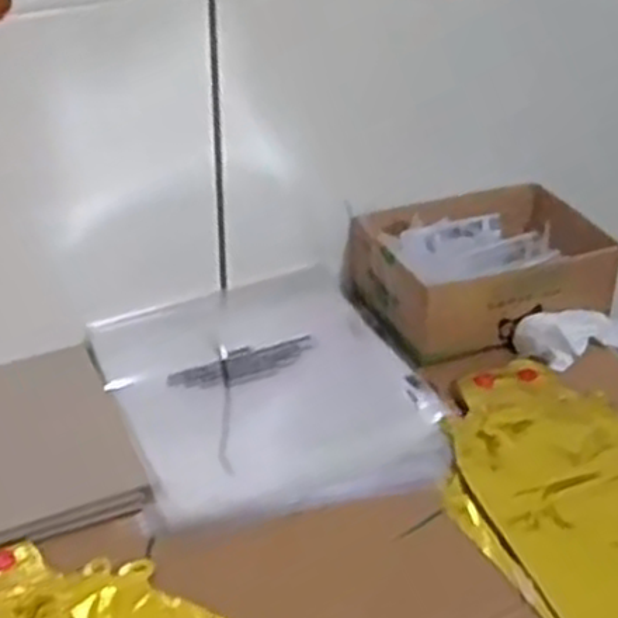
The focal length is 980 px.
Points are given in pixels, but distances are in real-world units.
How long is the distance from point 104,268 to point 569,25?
0.928m

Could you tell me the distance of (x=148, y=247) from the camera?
75.9cm

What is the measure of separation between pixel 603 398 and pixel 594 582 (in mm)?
169

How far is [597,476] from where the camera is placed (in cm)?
64.1

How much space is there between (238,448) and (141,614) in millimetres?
182

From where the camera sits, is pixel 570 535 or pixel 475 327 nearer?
pixel 570 535

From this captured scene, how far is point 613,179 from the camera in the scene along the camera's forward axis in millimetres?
1517

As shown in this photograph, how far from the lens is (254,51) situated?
2.363 ft

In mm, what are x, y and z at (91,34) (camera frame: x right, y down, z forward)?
(-147, -186, 664)

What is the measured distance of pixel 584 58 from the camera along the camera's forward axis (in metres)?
1.420

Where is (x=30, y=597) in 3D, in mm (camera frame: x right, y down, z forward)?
(-159, 165, 574)

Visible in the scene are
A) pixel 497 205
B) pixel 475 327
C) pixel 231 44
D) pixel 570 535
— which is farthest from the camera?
pixel 497 205

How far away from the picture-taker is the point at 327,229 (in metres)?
0.842

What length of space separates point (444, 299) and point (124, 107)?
274 millimetres

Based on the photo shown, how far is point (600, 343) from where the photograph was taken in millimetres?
789

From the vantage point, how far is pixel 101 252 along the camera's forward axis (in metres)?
0.743

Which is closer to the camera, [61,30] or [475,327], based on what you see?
[61,30]

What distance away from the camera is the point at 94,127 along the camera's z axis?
696 mm

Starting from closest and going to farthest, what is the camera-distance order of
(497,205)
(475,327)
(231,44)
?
(231,44) → (475,327) → (497,205)

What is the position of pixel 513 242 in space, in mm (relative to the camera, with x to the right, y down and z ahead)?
(180, -59, 858)

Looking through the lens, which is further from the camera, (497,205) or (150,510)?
(497,205)

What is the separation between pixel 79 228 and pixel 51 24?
0.491ft

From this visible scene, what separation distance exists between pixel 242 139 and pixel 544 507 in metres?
0.350
